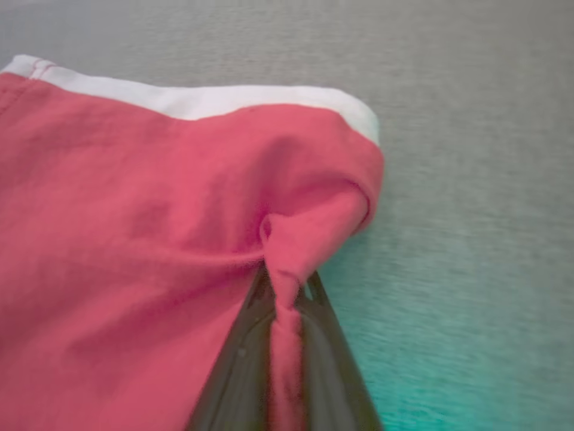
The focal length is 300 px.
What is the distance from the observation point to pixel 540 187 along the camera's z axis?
11.1cm

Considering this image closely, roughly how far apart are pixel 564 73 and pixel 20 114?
262 millimetres

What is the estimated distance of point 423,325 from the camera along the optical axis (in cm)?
9.5

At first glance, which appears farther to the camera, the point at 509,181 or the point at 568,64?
the point at 568,64

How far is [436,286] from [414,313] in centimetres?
1.3

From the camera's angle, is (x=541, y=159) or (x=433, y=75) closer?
(x=541, y=159)

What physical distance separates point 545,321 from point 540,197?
0.151ft

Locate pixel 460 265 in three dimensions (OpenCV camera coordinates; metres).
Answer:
(0.061, 0.017, 0.102)

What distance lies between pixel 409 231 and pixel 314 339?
0.062 meters

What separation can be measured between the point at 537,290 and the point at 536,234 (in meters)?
0.020

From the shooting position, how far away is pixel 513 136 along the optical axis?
0.402ft

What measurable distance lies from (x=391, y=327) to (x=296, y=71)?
129 millimetres

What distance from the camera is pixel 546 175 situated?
0.371 ft

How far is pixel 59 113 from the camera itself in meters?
0.147

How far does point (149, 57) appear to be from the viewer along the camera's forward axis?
182mm

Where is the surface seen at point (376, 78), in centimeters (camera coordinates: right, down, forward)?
(4.3, -6.5, 14.6)

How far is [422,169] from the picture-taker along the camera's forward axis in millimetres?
120

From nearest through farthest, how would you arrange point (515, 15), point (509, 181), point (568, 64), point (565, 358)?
point (565, 358) < point (509, 181) < point (568, 64) < point (515, 15)

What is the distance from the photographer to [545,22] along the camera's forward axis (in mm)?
156

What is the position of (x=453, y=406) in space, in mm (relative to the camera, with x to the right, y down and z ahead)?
(51, 58, 85)

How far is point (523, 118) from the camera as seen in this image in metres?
0.126

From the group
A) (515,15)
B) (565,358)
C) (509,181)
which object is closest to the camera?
(565,358)

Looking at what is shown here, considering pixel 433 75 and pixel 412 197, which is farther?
pixel 433 75
